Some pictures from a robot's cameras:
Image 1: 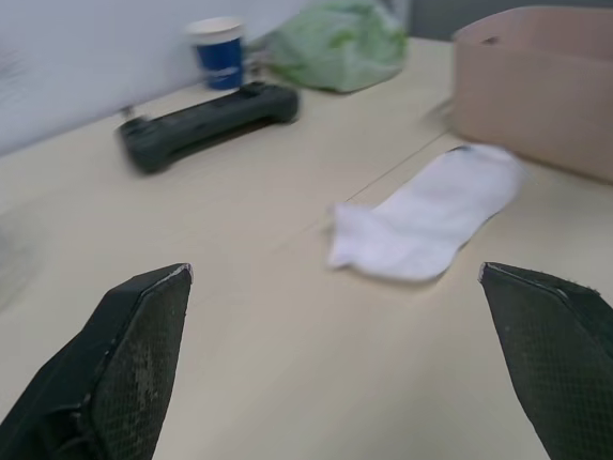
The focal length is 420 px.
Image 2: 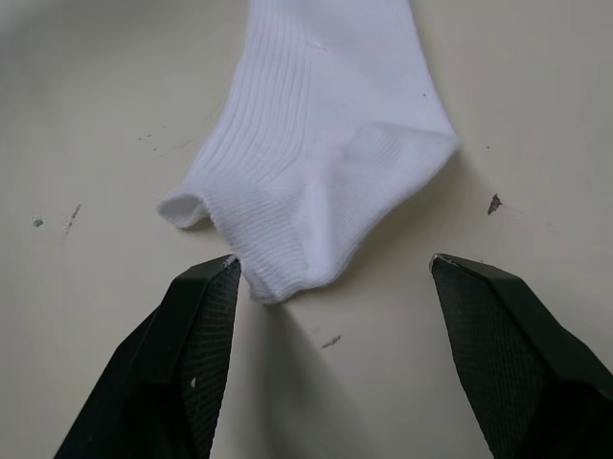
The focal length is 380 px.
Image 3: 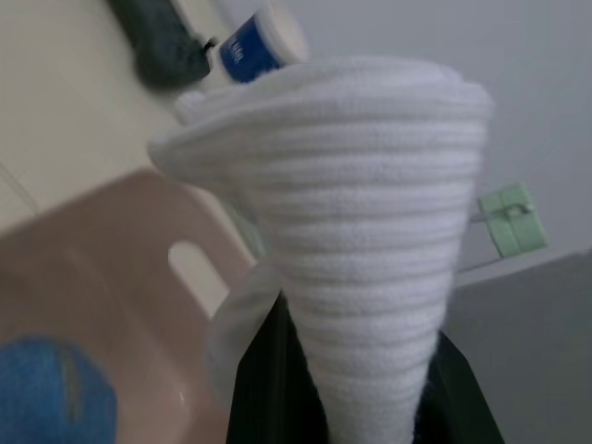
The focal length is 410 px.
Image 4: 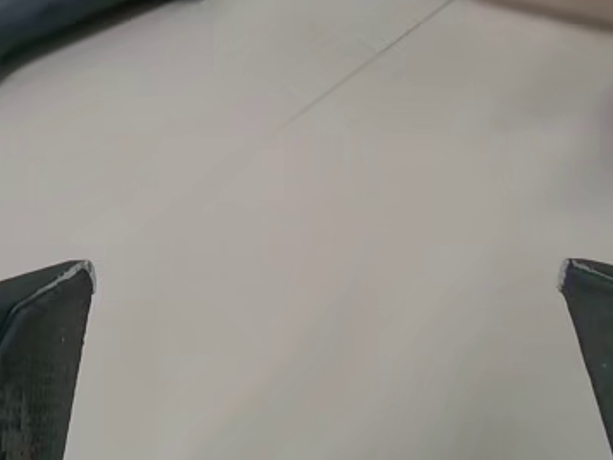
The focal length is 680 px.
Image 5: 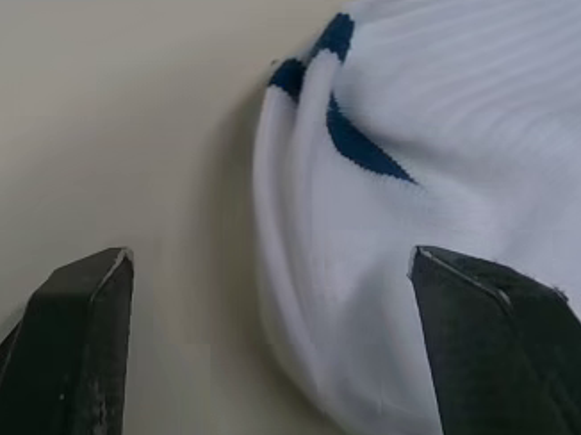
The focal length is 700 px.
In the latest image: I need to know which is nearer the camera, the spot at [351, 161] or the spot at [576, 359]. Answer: Pretty sure it's the spot at [576, 359].
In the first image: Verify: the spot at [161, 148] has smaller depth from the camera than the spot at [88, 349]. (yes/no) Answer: no
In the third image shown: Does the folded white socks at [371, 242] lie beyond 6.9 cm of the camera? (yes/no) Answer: no
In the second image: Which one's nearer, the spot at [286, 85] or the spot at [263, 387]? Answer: Going with the spot at [263, 387].
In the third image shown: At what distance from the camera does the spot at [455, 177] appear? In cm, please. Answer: Roughly 5.7 cm from the viewpoint.
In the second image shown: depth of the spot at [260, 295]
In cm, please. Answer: 10.7 cm from the camera.
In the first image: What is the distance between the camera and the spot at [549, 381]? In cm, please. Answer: About 7.5 cm from the camera.
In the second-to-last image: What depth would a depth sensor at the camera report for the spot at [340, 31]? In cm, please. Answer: Approximately 43.1 cm.
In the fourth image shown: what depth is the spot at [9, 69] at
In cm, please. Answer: 44.8 cm, roughly.
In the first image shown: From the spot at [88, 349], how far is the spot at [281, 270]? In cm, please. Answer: I get 25.0 cm.
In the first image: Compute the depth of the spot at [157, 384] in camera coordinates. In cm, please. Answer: Roughly 7.5 cm from the viewpoint.
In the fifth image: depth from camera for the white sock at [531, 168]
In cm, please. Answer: Maybe 13.0 cm.
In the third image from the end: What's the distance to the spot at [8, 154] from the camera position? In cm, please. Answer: Somewhere near 25.5 cm.
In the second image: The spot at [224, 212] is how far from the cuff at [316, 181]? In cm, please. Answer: They're about 3.1 cm apart.
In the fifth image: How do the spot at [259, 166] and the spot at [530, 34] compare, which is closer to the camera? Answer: The spot at [259, 166].
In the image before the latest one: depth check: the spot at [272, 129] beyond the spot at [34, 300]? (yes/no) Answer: yes
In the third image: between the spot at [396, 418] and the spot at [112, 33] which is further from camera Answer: I think the spot at [112, 33].
